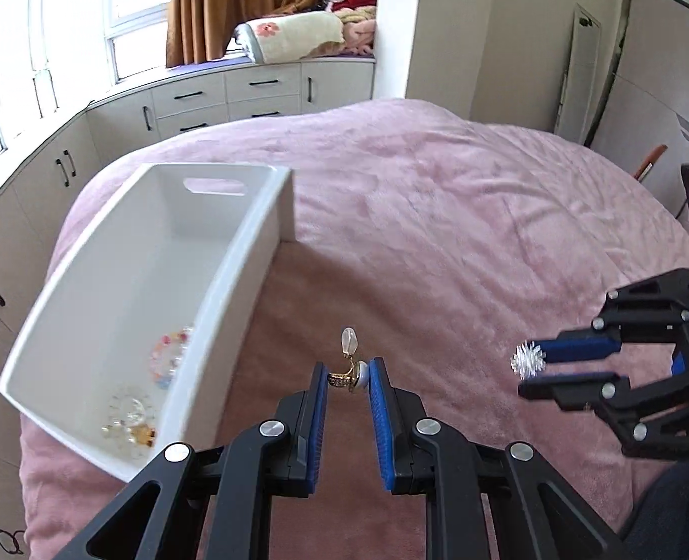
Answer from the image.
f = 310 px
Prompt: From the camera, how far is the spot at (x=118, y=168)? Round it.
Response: About 0.43 m.

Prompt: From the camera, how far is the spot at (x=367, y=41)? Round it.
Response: About 1.21 m.

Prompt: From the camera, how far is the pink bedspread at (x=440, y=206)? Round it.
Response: About 0.41 m.

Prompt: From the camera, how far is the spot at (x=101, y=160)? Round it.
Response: About 1.11 m.

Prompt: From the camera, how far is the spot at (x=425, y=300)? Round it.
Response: About 0.31 m.

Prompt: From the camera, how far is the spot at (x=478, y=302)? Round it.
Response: About 0.32 m.

